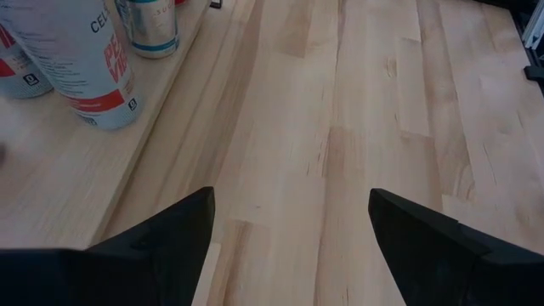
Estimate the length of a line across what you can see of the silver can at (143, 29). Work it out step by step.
True size: about 4.8 cm
Opposite edges: (125, 29), (177, 29)
Size in pixels = 177 - 125 = 52 px
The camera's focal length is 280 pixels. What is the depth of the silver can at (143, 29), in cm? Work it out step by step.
Distance from the camera = focal length * true size / size in pixels = 280 * 4.8 / 52 = 25.8 cm
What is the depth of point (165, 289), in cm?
6.3
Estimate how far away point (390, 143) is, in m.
0.342
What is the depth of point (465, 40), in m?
0.468
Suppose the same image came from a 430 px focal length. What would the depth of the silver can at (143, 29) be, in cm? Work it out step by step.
Distance from the camera = focal length * true size / size in pixels = 430 * 4.8 / 52 = 39.7 cm
